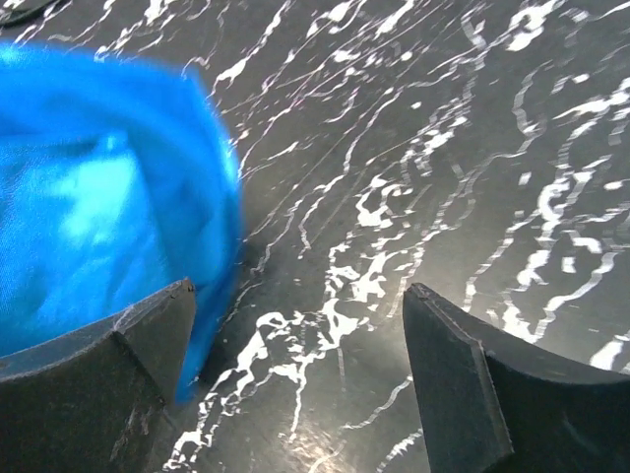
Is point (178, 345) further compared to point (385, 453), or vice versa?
point (385, 453)

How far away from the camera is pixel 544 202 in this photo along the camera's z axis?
0.307 meters

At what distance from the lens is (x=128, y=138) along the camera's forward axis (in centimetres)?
21.7

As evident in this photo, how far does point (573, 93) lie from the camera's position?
1.068ft

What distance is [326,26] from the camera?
0.386 meters

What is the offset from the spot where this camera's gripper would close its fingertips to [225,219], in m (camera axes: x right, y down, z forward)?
(-0.044, -0.029, 0.096)

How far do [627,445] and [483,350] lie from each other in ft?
0.118

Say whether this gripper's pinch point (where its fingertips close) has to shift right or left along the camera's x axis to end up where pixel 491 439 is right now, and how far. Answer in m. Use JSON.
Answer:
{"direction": "right", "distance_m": 0.038}

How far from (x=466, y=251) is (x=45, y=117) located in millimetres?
268

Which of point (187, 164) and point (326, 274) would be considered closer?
point (187, 164)

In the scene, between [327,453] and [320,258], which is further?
[320,258]

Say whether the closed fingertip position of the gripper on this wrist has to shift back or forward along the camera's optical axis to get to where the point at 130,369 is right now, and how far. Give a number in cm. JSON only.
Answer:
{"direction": "back", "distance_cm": 5.2}

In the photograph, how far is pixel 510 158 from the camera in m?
0.321

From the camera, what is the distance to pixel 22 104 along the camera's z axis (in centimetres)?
19.3

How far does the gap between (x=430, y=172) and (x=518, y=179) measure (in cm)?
6.4

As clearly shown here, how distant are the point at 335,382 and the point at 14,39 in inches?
19.26

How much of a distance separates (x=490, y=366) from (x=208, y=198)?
191mm

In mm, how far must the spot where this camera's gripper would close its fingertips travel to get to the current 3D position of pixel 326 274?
174

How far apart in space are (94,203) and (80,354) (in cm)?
15.1

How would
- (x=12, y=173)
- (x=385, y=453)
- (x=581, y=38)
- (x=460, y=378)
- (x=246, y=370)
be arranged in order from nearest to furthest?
(x=460, y=378)
(x=12, y=173)
(x=385, y=453)
(x=246, y=370)
(x=581, y=38)

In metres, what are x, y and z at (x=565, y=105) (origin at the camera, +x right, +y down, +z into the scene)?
(0.192, -0.100, 0.324)

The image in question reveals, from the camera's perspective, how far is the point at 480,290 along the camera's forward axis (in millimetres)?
299

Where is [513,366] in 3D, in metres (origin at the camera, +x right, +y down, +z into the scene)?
(0.034, 0.022, 0.071)

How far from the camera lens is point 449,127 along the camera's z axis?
0.337 m

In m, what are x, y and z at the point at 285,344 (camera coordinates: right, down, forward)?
(-0.021, 0.079, 0.314)

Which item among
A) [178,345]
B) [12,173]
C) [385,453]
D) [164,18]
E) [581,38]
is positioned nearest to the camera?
[178,345]

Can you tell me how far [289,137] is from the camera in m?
0.361
